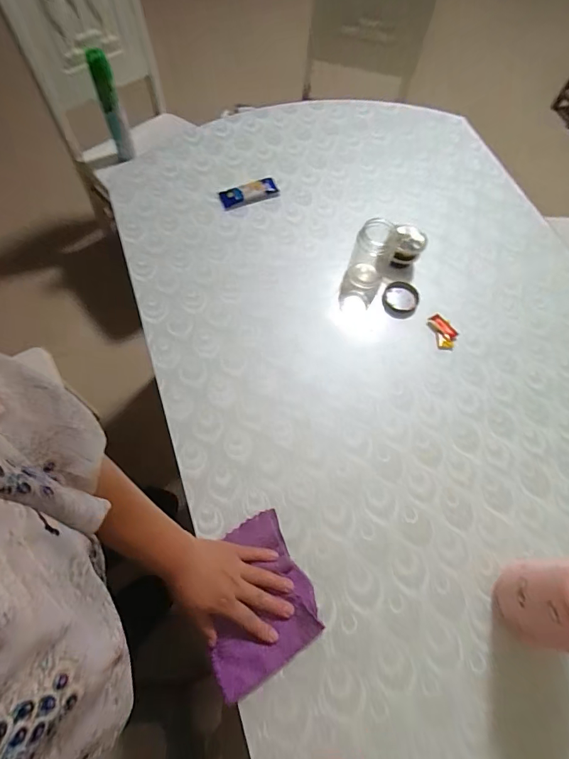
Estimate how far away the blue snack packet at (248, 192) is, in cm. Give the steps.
Opposite edges: (220, 202), (277, 185)
Physical span ≈ 12.1 cm
Span in pixels = √((277 − 220)² + (202 − 185)²) = 59 px
Focal length ≈ 400 px
Distance from the camera = focal length × physical span ÷ span in pixels = 400 × 12.1 ÷ 59 = 82.0 cm
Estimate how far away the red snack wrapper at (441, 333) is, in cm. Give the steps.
Opposite edges: (435, 314), (452, 349)
Physical span ≈ 7.0 cm
Span in pixels = √((452 − 435)² + (349 − 314)²) = 39 px
Distance from the camera = focal length × physical span ÷ span in pixels = 400 × 7.0 ÷ 39 = 71.8 cm
